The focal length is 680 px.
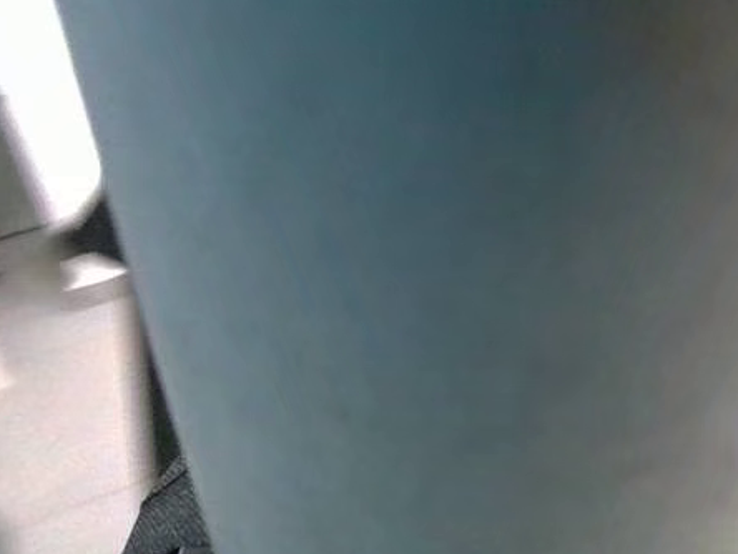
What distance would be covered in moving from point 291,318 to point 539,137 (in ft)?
0.066

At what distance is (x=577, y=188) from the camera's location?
4.0cm

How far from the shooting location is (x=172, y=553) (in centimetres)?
6.5

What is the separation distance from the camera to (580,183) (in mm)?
40

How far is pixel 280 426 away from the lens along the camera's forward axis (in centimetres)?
5.2

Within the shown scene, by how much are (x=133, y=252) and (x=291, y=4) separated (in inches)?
1.02

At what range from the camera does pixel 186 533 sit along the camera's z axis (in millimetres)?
66

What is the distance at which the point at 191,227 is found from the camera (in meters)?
0.047

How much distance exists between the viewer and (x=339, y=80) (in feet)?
0.128

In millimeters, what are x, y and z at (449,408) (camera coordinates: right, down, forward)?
(6, 9, 46)

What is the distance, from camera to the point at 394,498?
51mm

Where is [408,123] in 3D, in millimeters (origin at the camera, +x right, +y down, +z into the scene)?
(2, -9, 39)

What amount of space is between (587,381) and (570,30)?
23mm

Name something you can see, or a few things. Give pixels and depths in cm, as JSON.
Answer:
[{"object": "leg", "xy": [462, 267], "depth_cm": 4.2}]

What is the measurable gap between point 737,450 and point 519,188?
0.094ft
